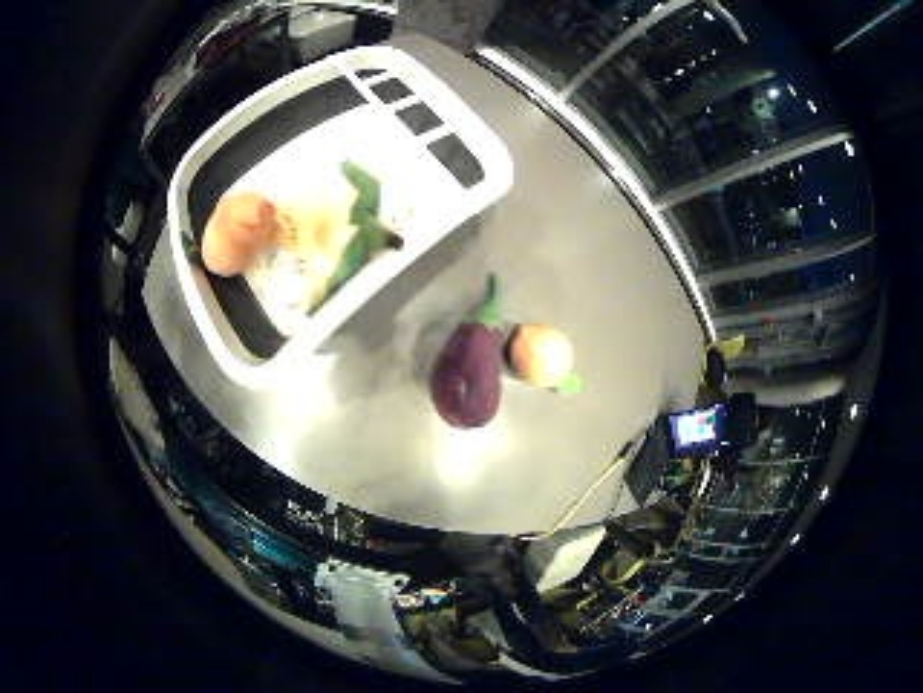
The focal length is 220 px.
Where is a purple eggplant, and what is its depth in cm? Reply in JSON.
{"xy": [468, 365], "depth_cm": 23.4}
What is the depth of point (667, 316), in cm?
64.4
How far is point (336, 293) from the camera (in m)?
0.16
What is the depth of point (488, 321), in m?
0.28
